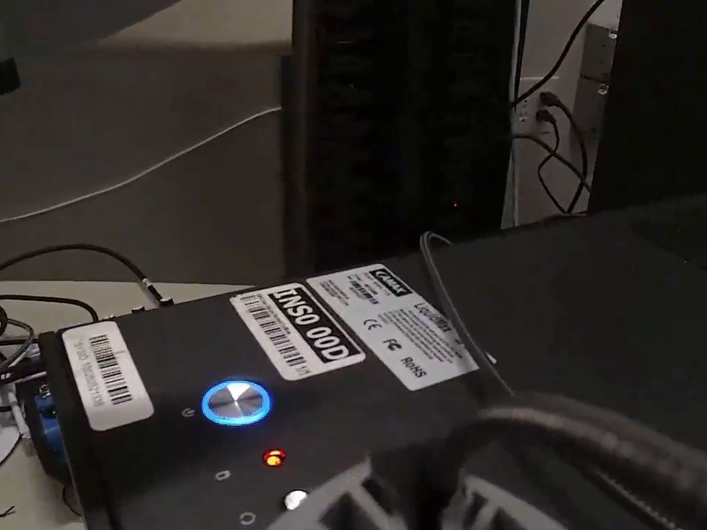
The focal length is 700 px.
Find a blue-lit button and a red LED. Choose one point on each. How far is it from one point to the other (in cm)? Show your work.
Blue-lit button: at (237, 400), depth ≈ 18.2 cm
Red LED: at (275, 460), depth ≈ 16.4 cm
Difference across the image ≈ 1.8 cm
Depth difference = 18.2 - 16.4 = 1.8 cm
Total distance = √(difference across the image² + depth difference²) = √(1.8² + 1.8²) = 2.5 cm
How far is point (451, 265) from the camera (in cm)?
26.0
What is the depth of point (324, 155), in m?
1.005
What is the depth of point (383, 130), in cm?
103.5
